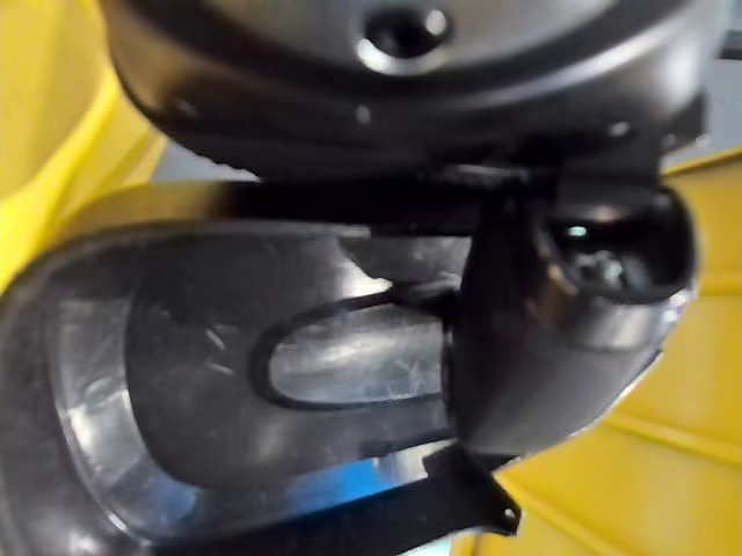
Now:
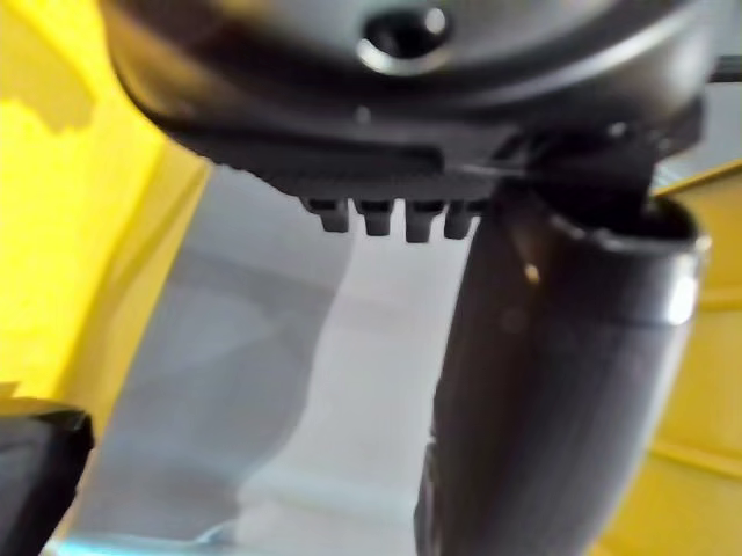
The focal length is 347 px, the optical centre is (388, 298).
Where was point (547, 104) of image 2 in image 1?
on the gripper
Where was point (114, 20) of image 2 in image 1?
on the gripper
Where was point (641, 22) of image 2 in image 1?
on the gripper
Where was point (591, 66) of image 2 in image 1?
on the gripper
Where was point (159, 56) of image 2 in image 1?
on the gripper
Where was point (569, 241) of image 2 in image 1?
on the gripper
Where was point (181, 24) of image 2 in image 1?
on the gripper
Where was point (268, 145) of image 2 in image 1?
on the gripper
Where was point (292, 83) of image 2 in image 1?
on the gripper
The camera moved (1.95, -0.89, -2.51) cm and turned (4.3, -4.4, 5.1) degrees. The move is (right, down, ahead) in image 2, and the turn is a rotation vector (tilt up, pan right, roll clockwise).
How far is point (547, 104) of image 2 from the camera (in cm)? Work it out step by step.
Match in image 1: it moves with the camera, so can't triangulate
Depth by eye ≈ 4.3 cm
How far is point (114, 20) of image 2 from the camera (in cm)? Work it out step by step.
Match in image 1: it moves with the camera, so can't triangulate
Depth by eye ≈ 4.0 cm
